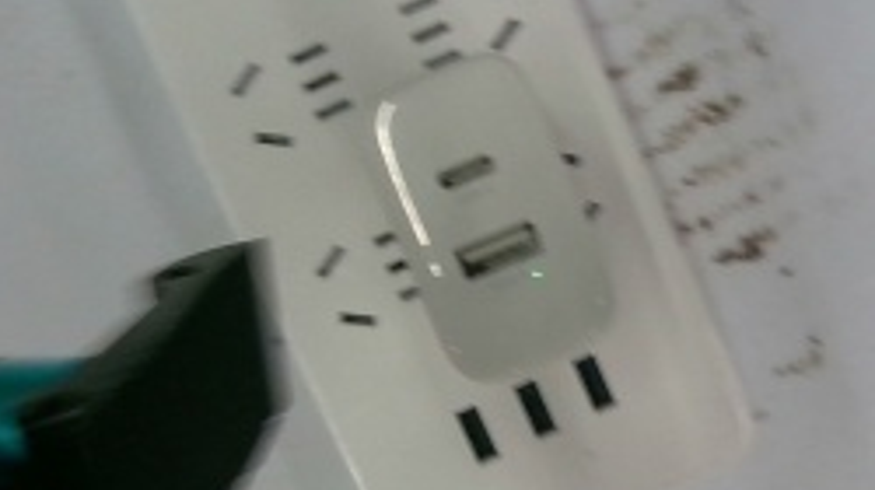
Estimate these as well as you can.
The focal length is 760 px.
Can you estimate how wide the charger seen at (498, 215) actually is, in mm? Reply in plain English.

In reality, the charger seen at (498, 215) is 38 mm wide.

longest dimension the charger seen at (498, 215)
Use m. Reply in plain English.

Measured along its longest side, the charger seen at (498, 215) is about 0.065 m.

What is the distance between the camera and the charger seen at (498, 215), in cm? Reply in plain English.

Seen from the camera, the charger seen at (498, 215) lies at a depth of 16.3 cm.

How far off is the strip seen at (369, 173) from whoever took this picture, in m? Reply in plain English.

In this image, the depth of the strip seen at (369, 173) is roughly 0.162 m.

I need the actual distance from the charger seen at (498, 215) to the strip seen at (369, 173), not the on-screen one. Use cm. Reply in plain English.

The charger seen at (498, 215) and the strip seen at (369, 173) are 2.9 cm apart.

